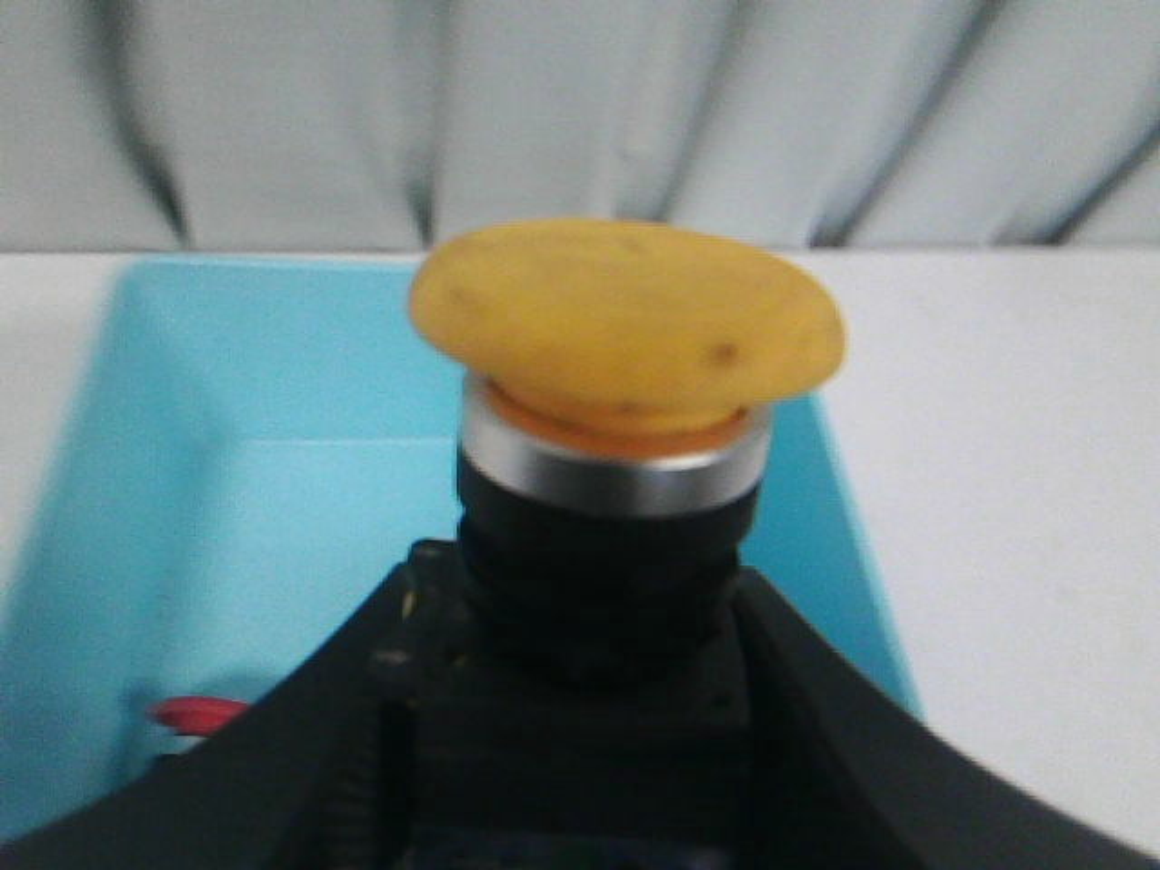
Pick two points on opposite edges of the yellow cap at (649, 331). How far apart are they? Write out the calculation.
Real size: about 4.3 cm
Opposite edges: (412, 318), (843, 342)
Size in pixels = sqrt((843 - 412)^2 + (342 - 318)^2) = 432 px
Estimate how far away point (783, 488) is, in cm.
32.3
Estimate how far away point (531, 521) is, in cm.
8.7
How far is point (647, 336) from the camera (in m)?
0.080
